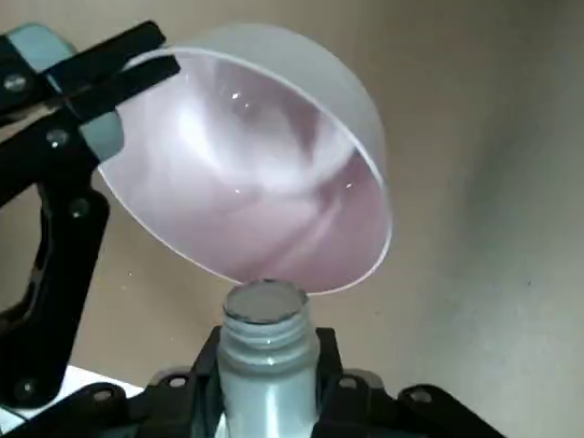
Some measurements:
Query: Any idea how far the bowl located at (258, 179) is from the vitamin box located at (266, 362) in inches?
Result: A string stretched from the bowl located at (258, 179) to the vitamin box located at (266, 362) would measure 4.4 inches.
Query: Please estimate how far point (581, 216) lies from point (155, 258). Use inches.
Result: Measured point to point, point (581, 216) and point (155, 258) are 16.2 inches apart.
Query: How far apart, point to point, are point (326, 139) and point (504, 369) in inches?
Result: The real-world distance between point (326, 139) and point (504, 369) is approximately 13.3 inches.
